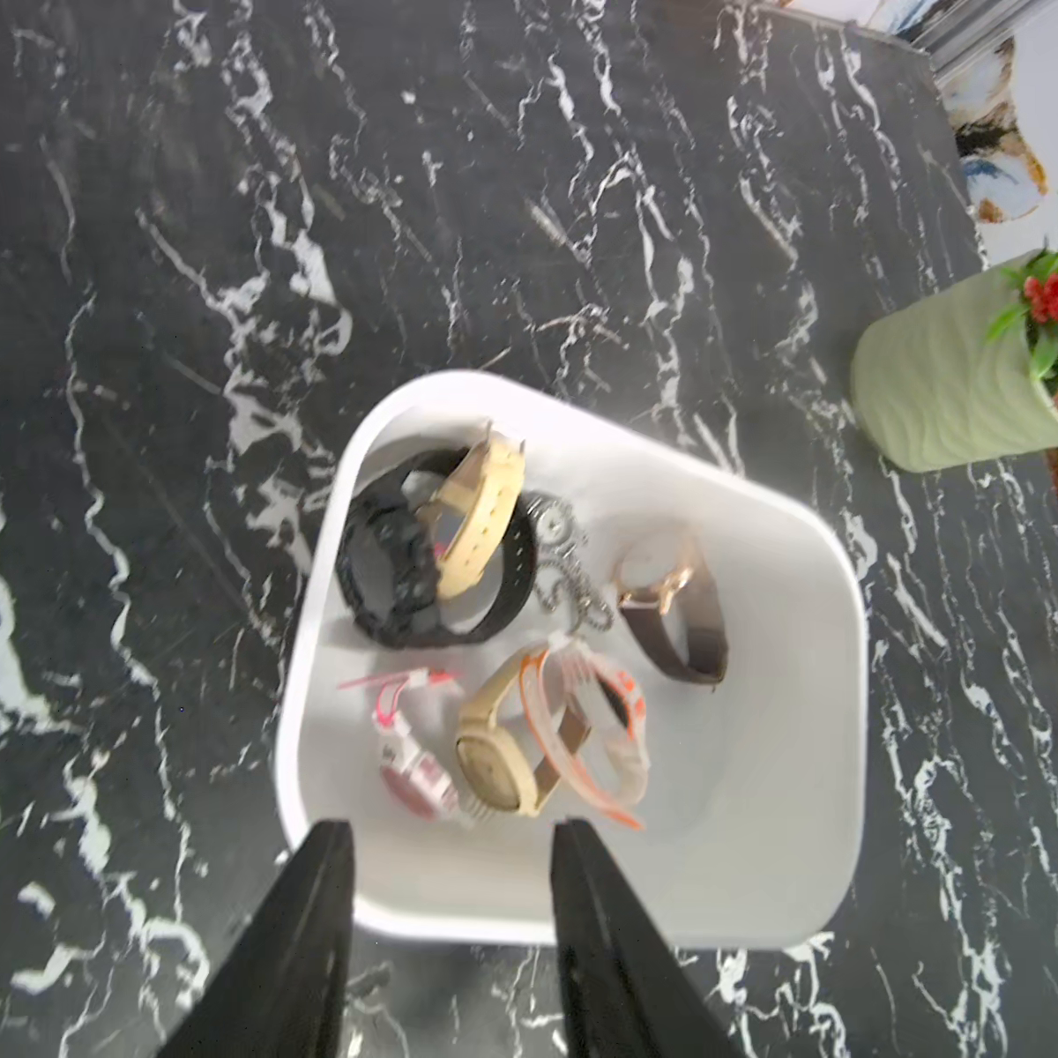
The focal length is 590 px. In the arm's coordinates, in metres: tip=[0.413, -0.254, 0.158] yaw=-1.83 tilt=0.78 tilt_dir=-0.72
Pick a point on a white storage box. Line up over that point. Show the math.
White storage box: at (738, 865)
Where the gripper would land: (307, 738)
Offset right in the image ≈ 0.184 m
Offset up in the image ≈ -0.057 m
Image right, in the arm's axes = (cos(yaw), sin(yaw)) = (cos(-1.83), sin(-1.83)) = (-0.256, -0.967)
Image up, in the arm's axes = (-sin(yaw), cos(yaw)) = (0.967, -0.256)
Move = offset right · image right + offset up · image up = 0.184 · (-0.256, -0.967) + (-0.057) · (0.967, -0.256) = (-0.102, -0.163) m
Target = tip + move = (0.413, -0.254) + (-0.102, -0.163) = (0.311, -0.417) m
Length of the move = √((-0.102)² + (-0.163)²) = 0.192 m
Lined up already (within 0.02 m)? 0.192 ≥ 0.02, so no
